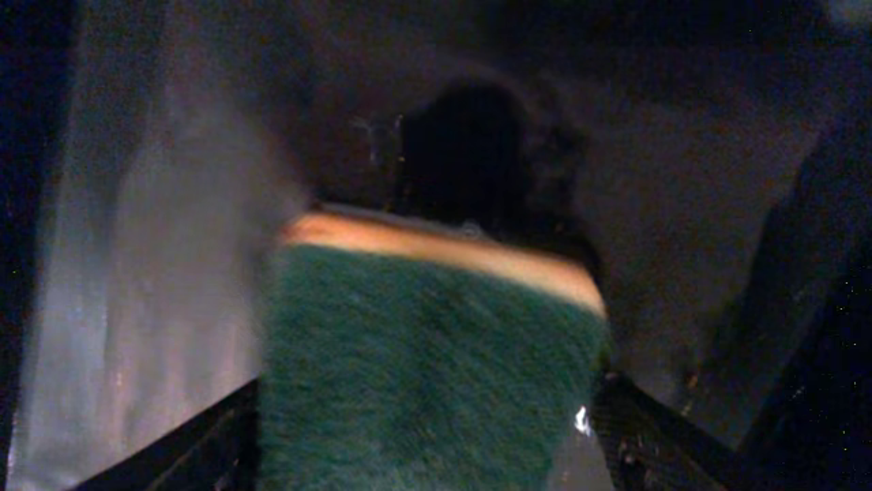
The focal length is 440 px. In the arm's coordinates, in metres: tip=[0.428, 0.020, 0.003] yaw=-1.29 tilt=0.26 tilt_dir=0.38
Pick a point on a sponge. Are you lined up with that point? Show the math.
Sponge: pixel (429, 356)
Going straight down, the gripper lands at: (434, 403)
Offset right in the image: about 0.000 m
Offset up in the image: about 0.017 m
Image right, in the arm's axes = (cos(yaw), sin(yaw)) = (cos(-1.29), sin(-1.29)) = (0.277, -0.961)
Image up, in the arm's axes = (-sin(yaw), cos(yaw)) = (0.961, 0.277)
Move = offset right * image right + offset up * image up = 0.000 * (0.277, -0.961) + 0.017 * (0.961, 0.277) = (0.016, 0.005) m
Target = tip + move = (0.428, 0.020) + (0.016, 0.005) = (0.444, 0.025) m
Distance to move = sqrt(0.016^2 + 0.005^2) = 0.017 m
Lined up (within 0.02 m)? 0.017 < 0.02, so yes
